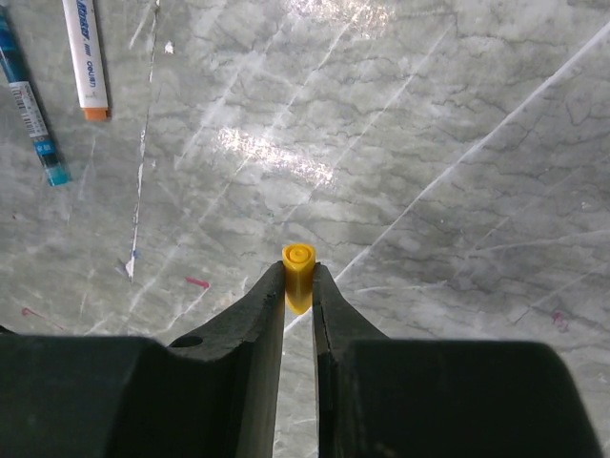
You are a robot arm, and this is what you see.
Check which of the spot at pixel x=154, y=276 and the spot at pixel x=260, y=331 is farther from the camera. Probably the spot at pixel x=154, y=276.
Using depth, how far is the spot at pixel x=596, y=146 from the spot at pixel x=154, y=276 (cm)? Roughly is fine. That's roughly 24 cm.
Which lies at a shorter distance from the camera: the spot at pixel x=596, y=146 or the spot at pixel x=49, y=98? The spot at pixel x=596, y=146.
